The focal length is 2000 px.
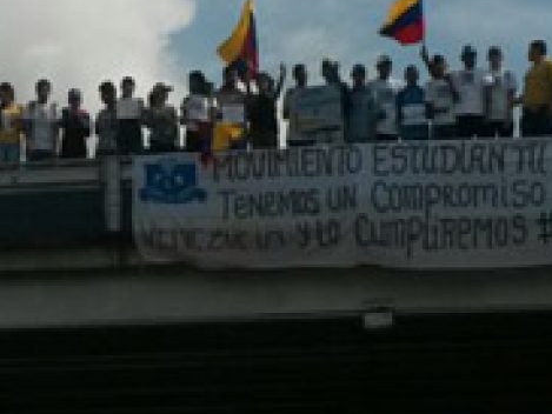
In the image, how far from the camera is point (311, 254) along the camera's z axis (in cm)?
1924

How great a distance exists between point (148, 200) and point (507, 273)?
3539 millimetres

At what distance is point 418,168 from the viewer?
63.5ft

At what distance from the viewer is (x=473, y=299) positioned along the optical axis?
19175 mm

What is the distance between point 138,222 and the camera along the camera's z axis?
63.7ft

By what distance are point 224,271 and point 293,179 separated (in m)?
1.12

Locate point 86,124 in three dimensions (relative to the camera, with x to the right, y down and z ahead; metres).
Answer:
(-2.05, -0.90, 21.61)

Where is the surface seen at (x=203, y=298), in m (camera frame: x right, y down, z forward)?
(-0.71, 0.89, 19.51)

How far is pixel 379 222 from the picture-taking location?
62.9 ft

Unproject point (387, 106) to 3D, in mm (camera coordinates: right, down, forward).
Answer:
(1143, -1030, 20547)

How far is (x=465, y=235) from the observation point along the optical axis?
19.0 metres

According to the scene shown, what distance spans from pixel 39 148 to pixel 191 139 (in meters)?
1.71

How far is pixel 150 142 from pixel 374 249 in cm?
315

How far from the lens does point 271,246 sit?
19.3 metres

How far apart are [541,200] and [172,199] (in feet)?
11.7

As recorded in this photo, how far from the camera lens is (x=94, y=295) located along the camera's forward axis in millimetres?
19730

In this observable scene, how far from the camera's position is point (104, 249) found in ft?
64.3

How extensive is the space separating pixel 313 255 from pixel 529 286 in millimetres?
2067
